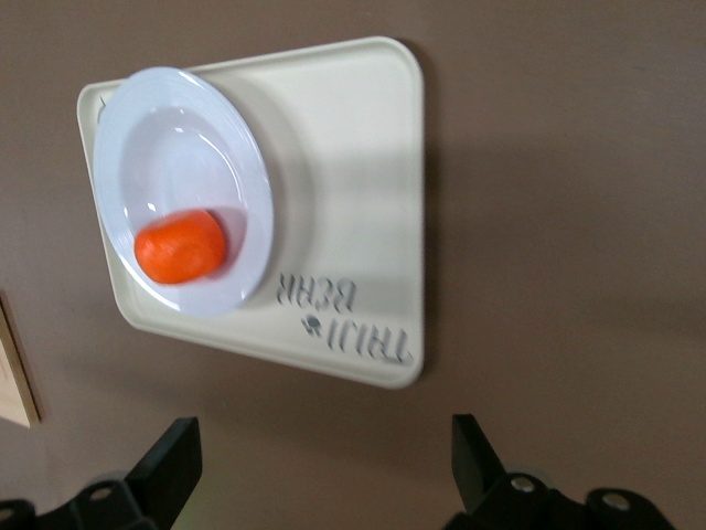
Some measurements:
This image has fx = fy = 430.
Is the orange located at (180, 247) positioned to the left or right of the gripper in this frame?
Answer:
Left!
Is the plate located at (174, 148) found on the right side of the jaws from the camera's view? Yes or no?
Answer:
No
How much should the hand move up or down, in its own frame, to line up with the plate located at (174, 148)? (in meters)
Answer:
Shift 0.14m up.
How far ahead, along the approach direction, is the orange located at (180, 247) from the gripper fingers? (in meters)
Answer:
0.20m along the approach axis.
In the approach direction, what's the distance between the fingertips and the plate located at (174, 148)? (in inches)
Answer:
About 11in along the axis.
